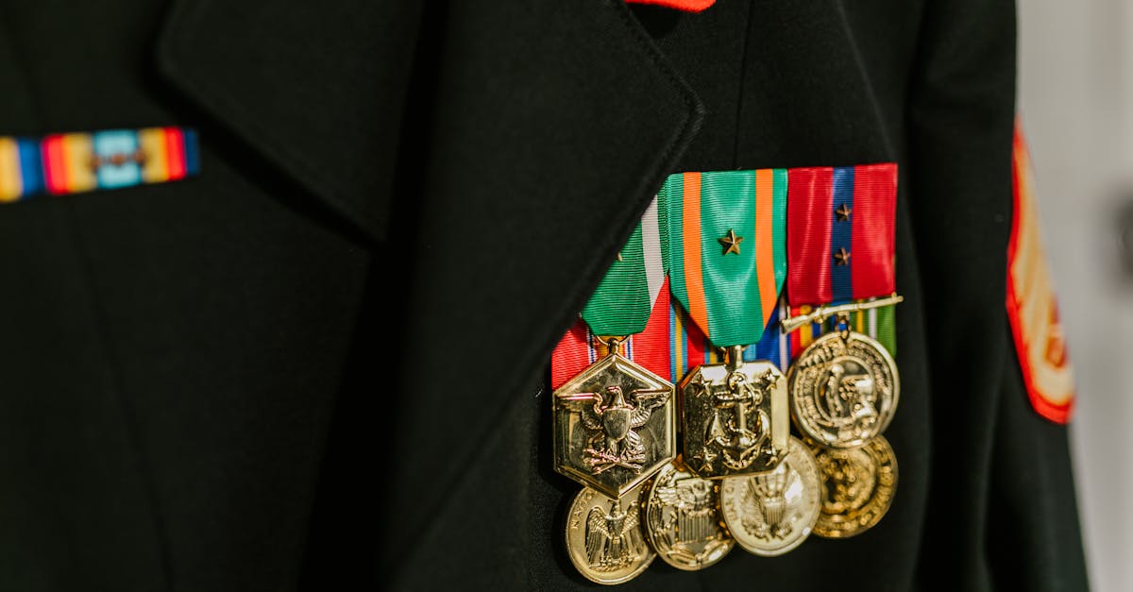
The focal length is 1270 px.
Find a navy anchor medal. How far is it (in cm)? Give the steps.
Position in the image: (731, 314)
Edge pixels: (726, 171), (735, 473)
Span in the image = sqrt((735 - 726)**2 + (473 - 171)**2) = 302 px
Real span ~ 8.8 cm
Depth = focal length * real span / span in the image = 1270 * 8.8 / 302 = 37.0 cm
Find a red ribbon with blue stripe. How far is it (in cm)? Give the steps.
Position in the image: (840, 232)
Edge pixels: (827, 303), (852, 167)
Span in the image = sqrt((852 - 827)**2 + (303 - 167)**2) = 138 px
Real span ~ 4.2 cm
Depth = focal length * real span / span in the image = 1270 * 4.2 / 138 = 38.7 cm
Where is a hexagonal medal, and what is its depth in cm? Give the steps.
Position in the image: (614, 426)
Edge pixels: (590, 486), (636, 364)
Span in the image = sqrt((636 - 590)**2 + (486 - 364)**2) = 130 px
Real span ~ 3.7 cm
Depth = focal length * real span / span in the image = 1270 * 3.7 / 130 = 36.1 cm
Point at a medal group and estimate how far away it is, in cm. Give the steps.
Position in the image: (732, 374)
Edge pixels: (619, 582), (844, 167)
Span in the image = sqrt((844 - 619)**2 + (582 - 167)**2) = 472 px
Real span ~ 13.8 cm
Depth = focal length * real span / span in the image = 1270 * 13.8 / 472 = 37.1 cm
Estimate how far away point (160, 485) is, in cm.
31.0
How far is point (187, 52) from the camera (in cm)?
29.3
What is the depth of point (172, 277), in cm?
30.8
